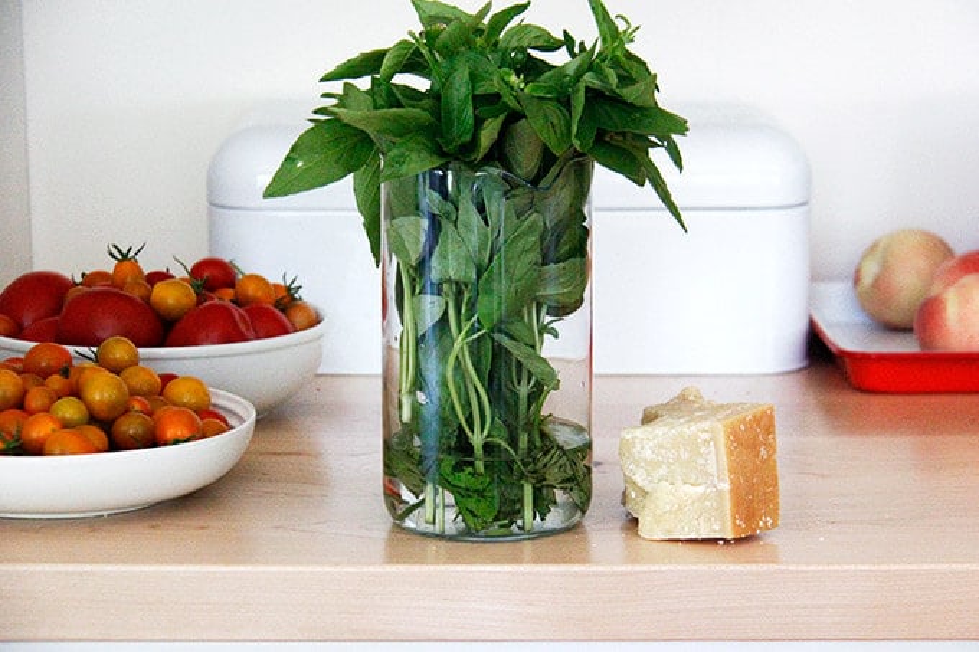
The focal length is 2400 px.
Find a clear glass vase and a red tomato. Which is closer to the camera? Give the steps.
Clear glass vase: pixel (488, 351), depth: about 125.7 cm
Red tomato: pixel (108, 318), depth: about 146.4 cm
Depths: 125.7 < 146.4
Closer to the camera: clear glass vase
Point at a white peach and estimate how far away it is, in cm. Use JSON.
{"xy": [899, 275], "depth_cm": 174.7}
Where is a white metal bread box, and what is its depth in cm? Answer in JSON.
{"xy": [635, 252], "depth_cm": 166.0}
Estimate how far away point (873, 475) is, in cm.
141.0
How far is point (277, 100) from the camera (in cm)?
182.5
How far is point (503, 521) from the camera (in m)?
1.28
